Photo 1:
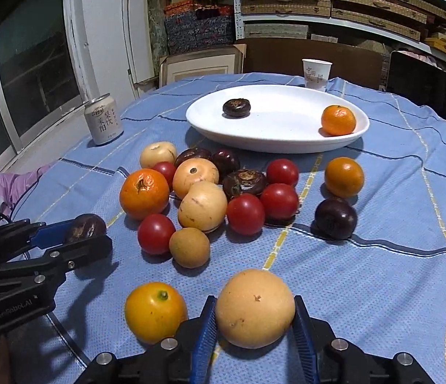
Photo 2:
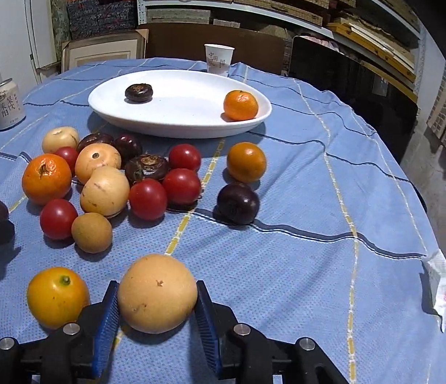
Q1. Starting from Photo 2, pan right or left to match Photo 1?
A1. left

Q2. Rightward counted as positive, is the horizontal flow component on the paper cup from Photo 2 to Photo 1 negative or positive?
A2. positive

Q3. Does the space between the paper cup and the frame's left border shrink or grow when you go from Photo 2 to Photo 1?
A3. grow

